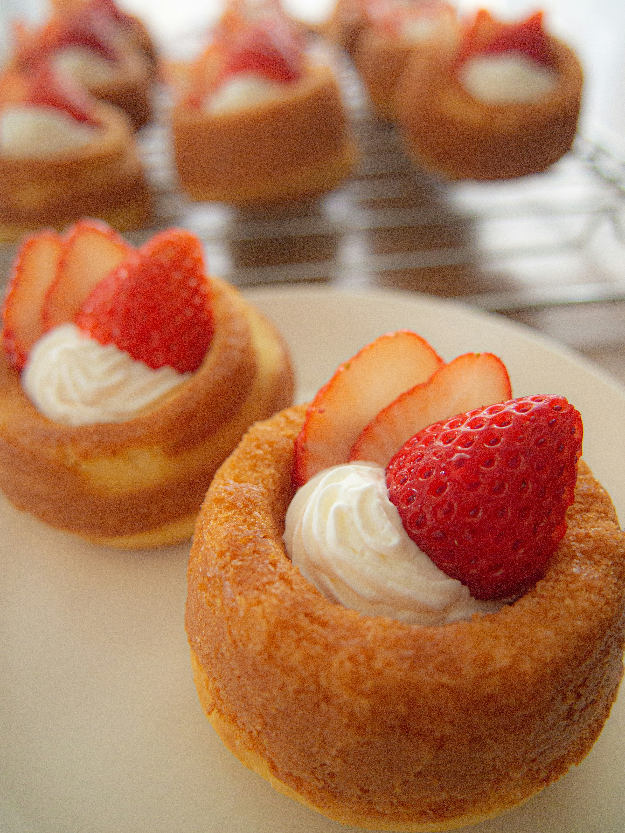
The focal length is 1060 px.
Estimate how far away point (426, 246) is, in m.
0.37
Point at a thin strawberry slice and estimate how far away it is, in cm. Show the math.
Position in the image: (434, 403)
Opposite edges: (349, 455), (502, 363)
Size in pixels = √((502 − 349)² + (455 − 363)²) = 179 px
Actual size ≈ 3.2 cm
Distance from the camera = focal length × actual size / size in pixels = 1060 × 3.2 / 179 = 18.9 cm
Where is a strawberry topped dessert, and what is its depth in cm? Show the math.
Position in the image: (491, 99)
Opposite edges: (401, 126), (581, 72)
Size in pixels = √((581 − 401)² + (126 − 72)²) = 188 px
Actual size ≈ 6.0 cm
Distance from the camera = focal length × actual size / size in pixels = 1060 × 6.0 / 188 = 33.8 cm
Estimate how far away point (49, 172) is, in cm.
34.4
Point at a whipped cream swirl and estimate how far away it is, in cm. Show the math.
Position in the image: (369, 550)
Opposite edges: (297, 491), (454, 620)
Size in pixels = √((454 − 297)² + (620 − 491)²) = 203 px
Actual size ≈ 3.3 cm
Distance from the camera = focal length × actual size / size in pixels = 1060 × 3.3 / 203 = 17.2 cm
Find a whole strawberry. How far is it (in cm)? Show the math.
Position in the image: (490, 491)
Opposite edges: (438, 565), (557, 396)
Size in pixels = √((557 − 438)² + (565 − 396)²) = 207 px
Actual size ≈ 3.3 cm
Distance from the camera = focal length × actual size / size in pixels = 1060 × 3.3 / 207 = 16.9 cm
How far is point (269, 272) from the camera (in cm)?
35.9
